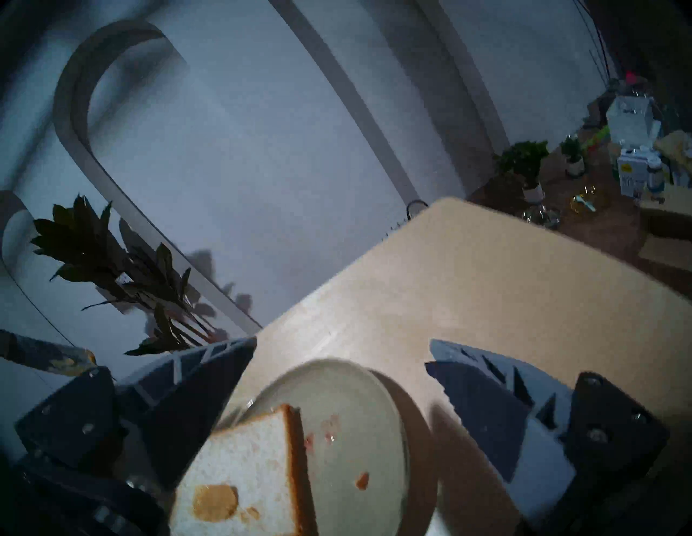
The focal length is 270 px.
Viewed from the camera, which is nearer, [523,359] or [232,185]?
[523,359]

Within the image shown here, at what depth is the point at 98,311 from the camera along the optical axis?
158.5 centimetres

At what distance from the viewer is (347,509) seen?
15.3 cm

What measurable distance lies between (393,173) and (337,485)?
1.710 metres

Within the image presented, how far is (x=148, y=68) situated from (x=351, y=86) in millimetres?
1148

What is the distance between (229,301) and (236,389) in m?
1.528

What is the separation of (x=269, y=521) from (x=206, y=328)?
1.664 meters

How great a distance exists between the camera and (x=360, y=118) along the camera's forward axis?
149.6 cm

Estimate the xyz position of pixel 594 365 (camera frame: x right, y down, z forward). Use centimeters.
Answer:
(15.5, 5.9, 13.2)

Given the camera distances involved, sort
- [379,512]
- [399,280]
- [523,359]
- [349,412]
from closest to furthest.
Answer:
[379,512]
[523,359]
[349,412]
[399,280]

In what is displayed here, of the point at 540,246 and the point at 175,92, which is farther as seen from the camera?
the point at 175,92

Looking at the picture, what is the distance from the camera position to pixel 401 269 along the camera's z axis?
1.070 ft

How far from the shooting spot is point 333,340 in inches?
11.97

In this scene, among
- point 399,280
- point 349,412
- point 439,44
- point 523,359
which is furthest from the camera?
point 439,44

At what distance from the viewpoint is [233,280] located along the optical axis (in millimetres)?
1728

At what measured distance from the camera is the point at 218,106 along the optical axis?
4.327ft

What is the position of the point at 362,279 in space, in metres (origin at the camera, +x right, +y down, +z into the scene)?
(0.028, 0.015, 0.362)

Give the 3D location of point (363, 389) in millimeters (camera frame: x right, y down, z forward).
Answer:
(18, 100, 214)

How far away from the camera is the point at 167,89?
1224 millimetres

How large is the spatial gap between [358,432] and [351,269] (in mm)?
240

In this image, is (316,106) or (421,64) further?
(421,64)

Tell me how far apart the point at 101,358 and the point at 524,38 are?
372.5cm

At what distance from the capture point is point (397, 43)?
1.359m
